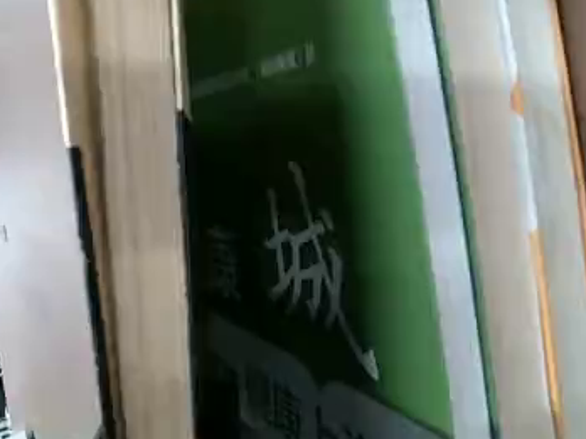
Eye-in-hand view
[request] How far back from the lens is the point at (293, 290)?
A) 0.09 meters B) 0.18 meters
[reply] B
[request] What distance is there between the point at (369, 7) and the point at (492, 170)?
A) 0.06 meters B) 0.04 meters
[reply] B
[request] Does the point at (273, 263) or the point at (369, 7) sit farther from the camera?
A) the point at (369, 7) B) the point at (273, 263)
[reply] B
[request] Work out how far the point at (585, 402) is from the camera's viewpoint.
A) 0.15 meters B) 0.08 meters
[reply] A
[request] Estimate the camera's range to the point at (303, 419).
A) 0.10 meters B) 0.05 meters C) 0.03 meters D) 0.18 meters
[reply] D
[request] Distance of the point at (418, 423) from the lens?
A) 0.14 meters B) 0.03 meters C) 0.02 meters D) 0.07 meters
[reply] A
